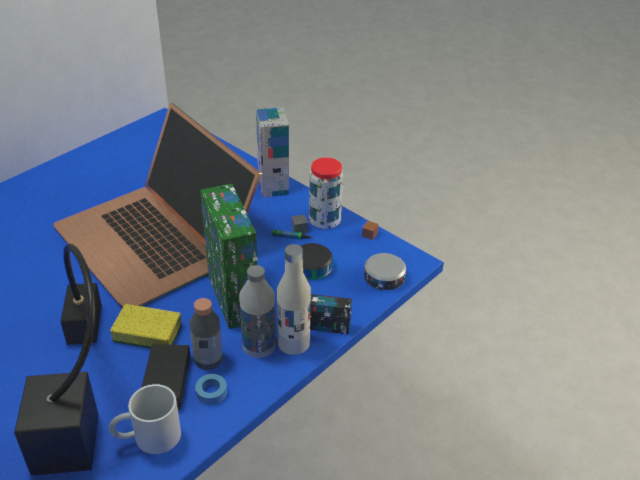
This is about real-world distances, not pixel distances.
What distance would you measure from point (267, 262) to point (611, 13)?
397.4 cm

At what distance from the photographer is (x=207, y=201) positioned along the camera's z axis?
1.41 meters

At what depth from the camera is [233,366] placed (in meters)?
1.40

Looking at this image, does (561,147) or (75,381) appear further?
(561,147)

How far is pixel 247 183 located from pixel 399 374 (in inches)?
45.91

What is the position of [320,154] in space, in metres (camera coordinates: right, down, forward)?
(0.002, -0.389, 3.472)

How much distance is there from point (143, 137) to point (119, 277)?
1.813 ft

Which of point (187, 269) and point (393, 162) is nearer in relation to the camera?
point (187, 269)

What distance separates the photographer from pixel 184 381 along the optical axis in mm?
1353

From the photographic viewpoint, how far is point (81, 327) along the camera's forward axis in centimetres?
140.3

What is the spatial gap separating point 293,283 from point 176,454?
1.123ft

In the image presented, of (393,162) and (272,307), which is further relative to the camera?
(393,162)

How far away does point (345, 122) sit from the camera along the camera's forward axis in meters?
3.69

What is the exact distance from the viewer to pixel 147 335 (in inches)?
55.41

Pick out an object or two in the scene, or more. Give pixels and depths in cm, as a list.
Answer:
- box (227, 247): 134.0 cm

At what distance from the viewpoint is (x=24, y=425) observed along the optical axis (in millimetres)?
1149

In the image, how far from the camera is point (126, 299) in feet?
4.95

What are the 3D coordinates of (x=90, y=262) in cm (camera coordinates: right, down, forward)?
(-47.8, 4.7, 159.0)
